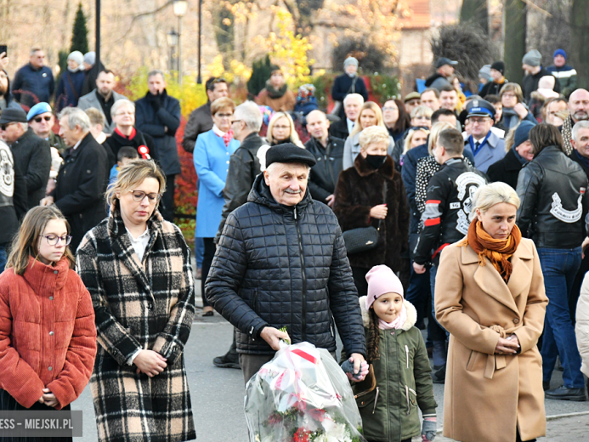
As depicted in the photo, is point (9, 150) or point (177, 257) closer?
point (177, 257)

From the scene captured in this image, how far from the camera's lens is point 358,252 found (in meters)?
14.7

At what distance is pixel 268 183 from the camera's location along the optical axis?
902 centimetres

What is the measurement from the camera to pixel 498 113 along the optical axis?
22691 mm

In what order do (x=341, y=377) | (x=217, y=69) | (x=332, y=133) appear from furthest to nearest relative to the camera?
(x=217, y=69)
(x=332, y=133)
(x=341, y=377)

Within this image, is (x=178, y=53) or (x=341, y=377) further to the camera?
(x=178, y=53)

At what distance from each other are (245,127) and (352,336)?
748 cm

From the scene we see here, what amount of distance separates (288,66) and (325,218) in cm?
4607

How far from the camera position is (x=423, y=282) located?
16.0 metres

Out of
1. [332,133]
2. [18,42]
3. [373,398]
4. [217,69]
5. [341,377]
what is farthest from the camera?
[18,42]

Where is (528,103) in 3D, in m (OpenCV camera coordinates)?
(4.41, -2.22, 31.82)

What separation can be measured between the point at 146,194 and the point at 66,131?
792 centimetres

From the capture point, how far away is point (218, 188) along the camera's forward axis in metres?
18.7

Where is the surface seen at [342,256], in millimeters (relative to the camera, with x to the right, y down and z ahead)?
(260, 193, 9196)

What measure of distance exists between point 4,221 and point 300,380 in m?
8.61

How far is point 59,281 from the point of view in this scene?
8920 mm

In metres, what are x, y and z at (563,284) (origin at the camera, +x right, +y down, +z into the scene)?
(2.26, 0.53, 14.14)

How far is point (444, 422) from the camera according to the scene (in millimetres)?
10142

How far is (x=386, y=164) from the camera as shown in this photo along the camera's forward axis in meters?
14.8

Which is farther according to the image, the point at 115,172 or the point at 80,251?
the point at 115,172

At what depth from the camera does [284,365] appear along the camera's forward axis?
26.4 ft

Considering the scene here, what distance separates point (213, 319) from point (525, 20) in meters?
33.8

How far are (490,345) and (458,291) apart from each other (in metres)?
0.45
